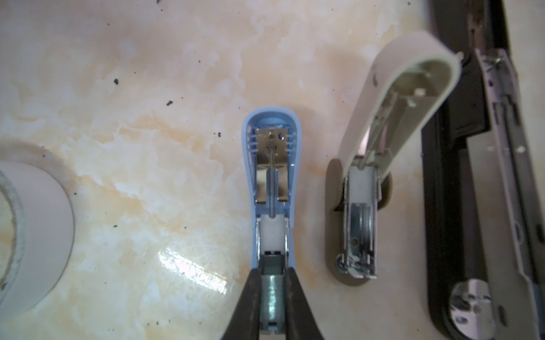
Which side of the tape roll @ (44,221) is the staples @ (272,294) on, left or right?
right
If the tape roll @ (44,221) were shoved sideways into the staples @ (272,294), which side of the tape roll @ (44,221) would take the hit, left or right, as the camera sees it?
right
Tearing strips off a print of this image starting at its top, which of the tape roll @ (44,221) or the staples @ (272,294) is torn away first?
the tape roll
